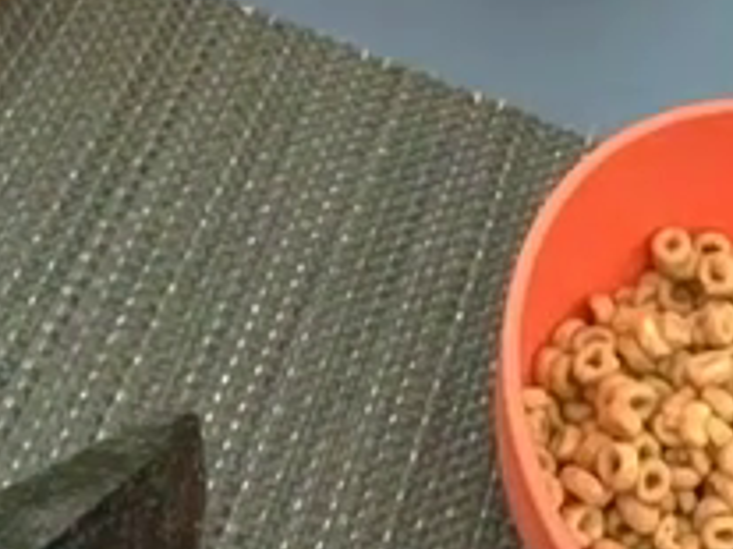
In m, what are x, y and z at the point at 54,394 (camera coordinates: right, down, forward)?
(-0.072, 0.028, 0.278)

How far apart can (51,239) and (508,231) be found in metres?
0.120

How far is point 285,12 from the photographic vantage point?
34.4 centimetres

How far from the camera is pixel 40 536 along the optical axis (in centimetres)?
8.2

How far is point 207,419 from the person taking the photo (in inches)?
11.09

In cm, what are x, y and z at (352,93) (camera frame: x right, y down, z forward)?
(-0.3, -5.2, 33.4)

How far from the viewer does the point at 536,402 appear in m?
0.270

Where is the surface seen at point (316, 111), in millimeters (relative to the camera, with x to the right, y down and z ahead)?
(-13, -46, 329)

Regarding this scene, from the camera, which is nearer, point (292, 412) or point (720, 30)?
point (292, 412)

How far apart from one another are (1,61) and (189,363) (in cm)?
10.0

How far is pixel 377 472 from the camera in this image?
282 millimetres

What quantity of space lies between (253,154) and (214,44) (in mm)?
38

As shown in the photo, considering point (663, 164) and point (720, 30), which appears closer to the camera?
point (663, 164)

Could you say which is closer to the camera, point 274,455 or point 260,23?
point 274,455

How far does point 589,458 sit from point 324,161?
0.115m

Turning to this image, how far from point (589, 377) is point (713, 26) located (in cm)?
16.3

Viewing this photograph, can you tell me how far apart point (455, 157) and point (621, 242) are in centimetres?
6.5

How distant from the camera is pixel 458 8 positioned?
0.357 metres

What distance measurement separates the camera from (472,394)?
0.970 ft

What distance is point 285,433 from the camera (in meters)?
0.283

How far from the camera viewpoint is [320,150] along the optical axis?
323 mm
